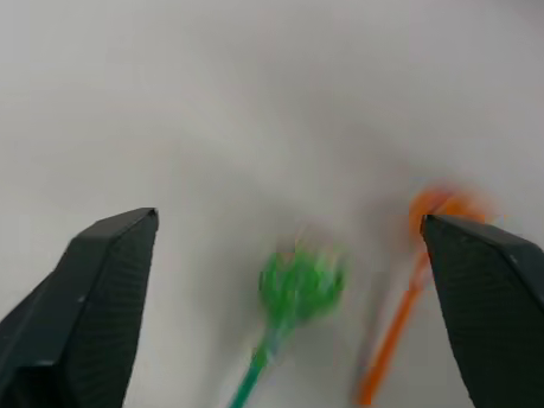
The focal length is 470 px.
- Out of point column 78, row 238 and point column 318, row 316, which one is the farther away?
- Point column 318, row 316.
- Let me know the depth of point column 460, row 248. Roughly is fine.
- 88 millimetres.
- What is the depth separation between point column 40, row 310 and point column 357, row 373, the farther of the two? Roughly is fine.
- 86 millimetres.
- What's the depth to point column 136, row 306? Roughly is fine.
- 87 millimetres.
- Could you estimate how far point column 224, row 355 is from the camera? Roughly is fine.
- 142 millimetres.
